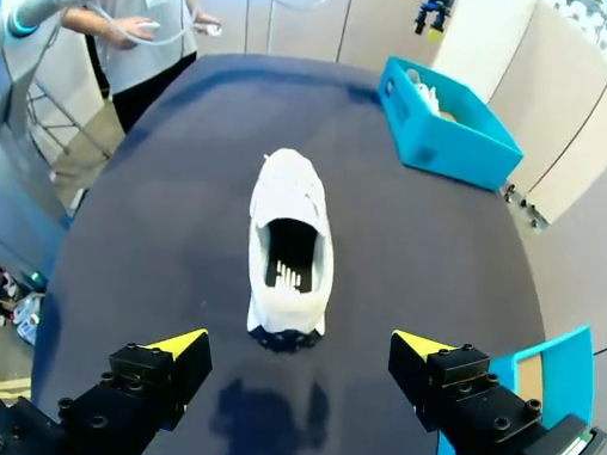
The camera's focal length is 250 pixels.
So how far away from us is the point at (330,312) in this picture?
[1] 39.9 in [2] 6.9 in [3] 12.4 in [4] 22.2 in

3

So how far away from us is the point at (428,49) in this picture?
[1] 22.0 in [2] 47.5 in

2

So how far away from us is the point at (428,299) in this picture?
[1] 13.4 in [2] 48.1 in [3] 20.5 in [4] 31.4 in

1

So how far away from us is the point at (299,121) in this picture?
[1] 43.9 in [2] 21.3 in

2

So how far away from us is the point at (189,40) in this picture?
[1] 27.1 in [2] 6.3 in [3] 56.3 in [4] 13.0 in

1

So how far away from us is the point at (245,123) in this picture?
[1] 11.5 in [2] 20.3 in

2

